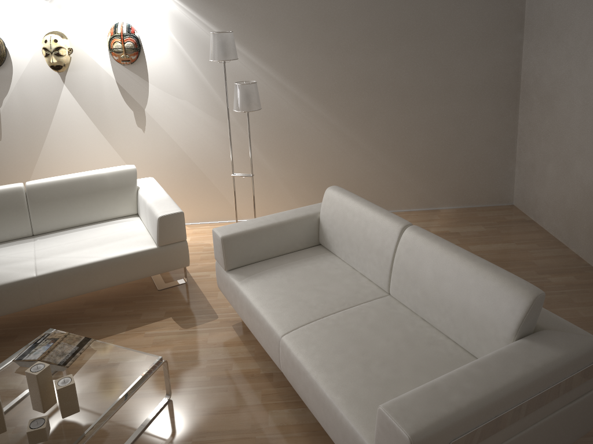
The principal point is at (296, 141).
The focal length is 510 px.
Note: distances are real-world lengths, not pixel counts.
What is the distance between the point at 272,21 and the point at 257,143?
103 cm

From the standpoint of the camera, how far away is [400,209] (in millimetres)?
4549

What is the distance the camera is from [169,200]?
3.43 metres

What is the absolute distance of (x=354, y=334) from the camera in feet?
7.22

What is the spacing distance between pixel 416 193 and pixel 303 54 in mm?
1601

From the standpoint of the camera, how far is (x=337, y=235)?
9.51 ft

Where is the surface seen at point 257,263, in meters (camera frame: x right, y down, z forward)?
(-0.22, 0.70, 2.89)

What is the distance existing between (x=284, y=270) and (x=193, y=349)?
2.18 ft

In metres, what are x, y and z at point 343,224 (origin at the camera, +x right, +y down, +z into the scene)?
(0.26, 0.47, 2.86)

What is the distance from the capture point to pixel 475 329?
79.3 inches

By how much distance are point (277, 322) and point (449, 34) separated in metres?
2.87

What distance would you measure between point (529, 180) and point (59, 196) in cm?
367

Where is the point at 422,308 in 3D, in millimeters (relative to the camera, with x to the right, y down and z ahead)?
(567, 755, 2282)

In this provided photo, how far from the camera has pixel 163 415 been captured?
2.33 m

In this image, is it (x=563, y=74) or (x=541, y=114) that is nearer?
(x=563, y=74)

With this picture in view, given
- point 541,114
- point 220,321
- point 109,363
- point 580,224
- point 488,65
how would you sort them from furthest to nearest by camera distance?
point 488,65 → point 541,114 → point 580,224 → point 220,321 → point 109,363

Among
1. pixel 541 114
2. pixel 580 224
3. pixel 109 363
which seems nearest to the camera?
pixel 109 363

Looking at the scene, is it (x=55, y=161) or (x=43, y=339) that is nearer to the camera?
(x=43, y=339)

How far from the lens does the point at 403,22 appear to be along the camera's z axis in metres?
4.15

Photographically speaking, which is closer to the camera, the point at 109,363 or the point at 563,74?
the point at 109,363

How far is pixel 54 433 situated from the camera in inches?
76.3

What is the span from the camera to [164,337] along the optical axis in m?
2.91

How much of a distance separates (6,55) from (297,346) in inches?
132
